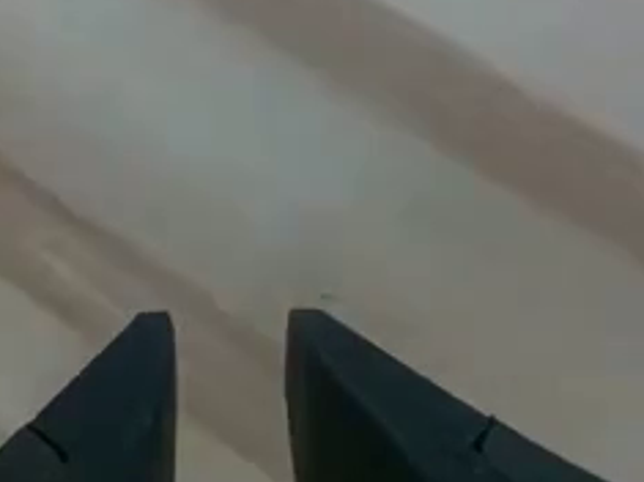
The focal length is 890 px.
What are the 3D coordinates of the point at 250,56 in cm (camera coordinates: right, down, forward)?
(-1.6, -4.1, 19.5)

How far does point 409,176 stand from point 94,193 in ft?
0.236

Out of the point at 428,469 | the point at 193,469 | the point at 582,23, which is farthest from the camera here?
the point at 193,469

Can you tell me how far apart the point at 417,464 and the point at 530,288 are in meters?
0.120

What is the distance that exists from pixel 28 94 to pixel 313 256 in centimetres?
7.9

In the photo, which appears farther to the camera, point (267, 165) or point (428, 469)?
point (267, 165)

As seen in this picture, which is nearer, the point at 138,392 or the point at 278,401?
the point at 138,392

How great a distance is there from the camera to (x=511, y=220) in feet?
0.614

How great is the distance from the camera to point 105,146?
203mm

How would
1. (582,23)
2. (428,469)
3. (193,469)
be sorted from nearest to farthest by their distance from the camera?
(428,469), (582,23), (193,469)

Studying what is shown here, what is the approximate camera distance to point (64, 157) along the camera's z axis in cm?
20.5

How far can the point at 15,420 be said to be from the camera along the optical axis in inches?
8.33

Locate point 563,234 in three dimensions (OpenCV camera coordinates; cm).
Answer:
(4.6, -0.2, 18.5)

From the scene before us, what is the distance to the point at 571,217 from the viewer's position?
0.607 feet

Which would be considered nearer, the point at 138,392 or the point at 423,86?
the point at 138,392

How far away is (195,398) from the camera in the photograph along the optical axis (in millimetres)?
202

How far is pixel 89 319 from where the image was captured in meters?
0.206

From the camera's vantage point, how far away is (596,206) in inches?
7.25

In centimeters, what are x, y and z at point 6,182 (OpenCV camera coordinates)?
(-7.7, -1.4, 20.9)

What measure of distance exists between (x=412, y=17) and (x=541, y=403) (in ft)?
0.269

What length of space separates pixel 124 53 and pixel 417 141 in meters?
0.069

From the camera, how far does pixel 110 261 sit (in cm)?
20.4

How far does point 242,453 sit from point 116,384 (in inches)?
4.88
